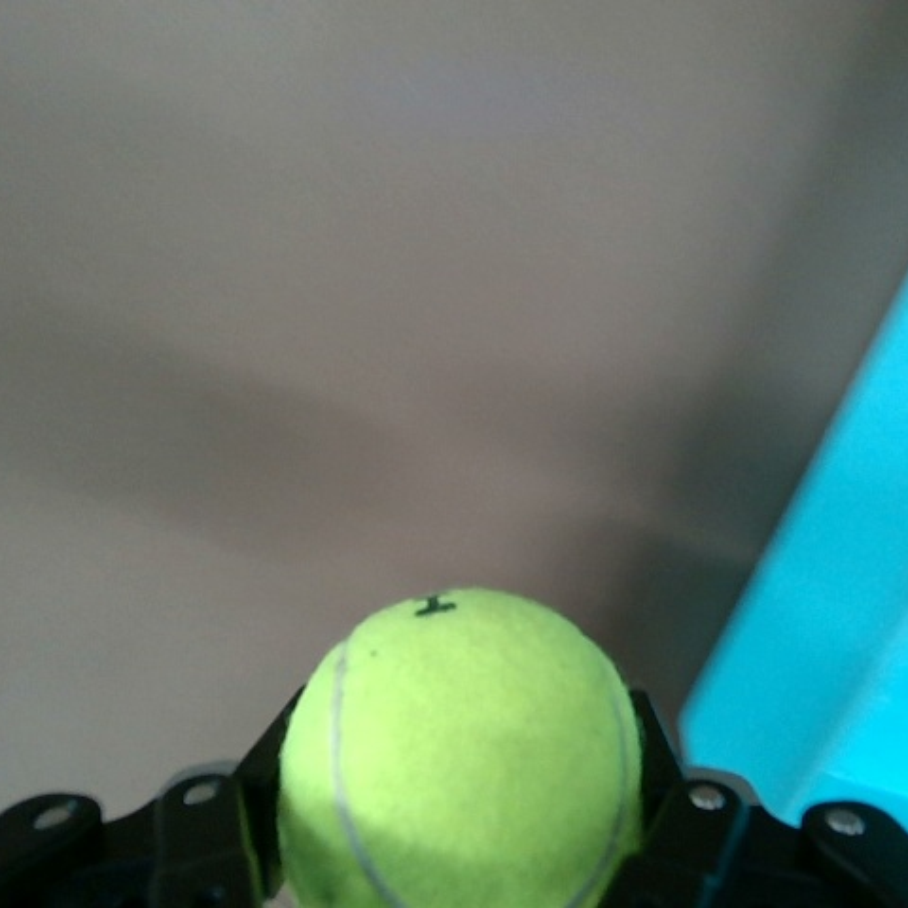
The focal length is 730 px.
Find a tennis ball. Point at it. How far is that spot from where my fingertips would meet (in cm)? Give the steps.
Where the fingertips would meet: at (478, 723), depth ≈ 16.4 cm
Tennis ball: at (460, 757), depth ≈ 10.5 cm
Forward = object depth - fingertip depth = 10.5 - 16.4 = -5.9 cm
Right of the fingertips ≈ 0.1 cm
Down from the fingertips ≈ -1.6 cm
Total distance = sqrt(forward^2 + right^2 + down^2) = sqrt((-5.9)^2 + 0.1^2 + (-1.6)^2) = 6.1 cm
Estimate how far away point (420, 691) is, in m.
0.113
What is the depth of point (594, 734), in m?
0.116
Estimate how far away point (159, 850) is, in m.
0.099
